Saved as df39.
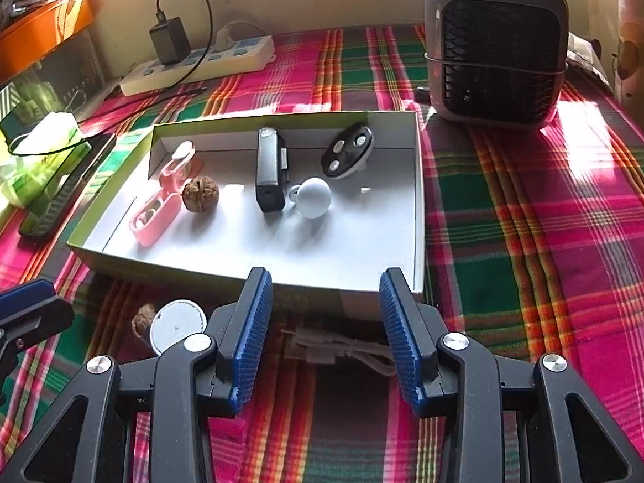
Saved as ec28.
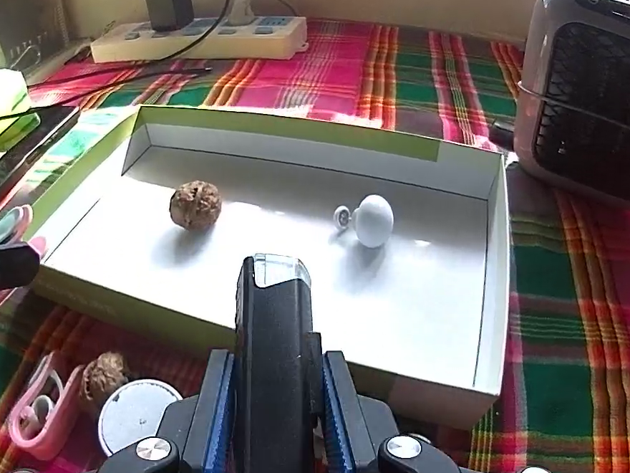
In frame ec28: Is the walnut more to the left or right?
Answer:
Left
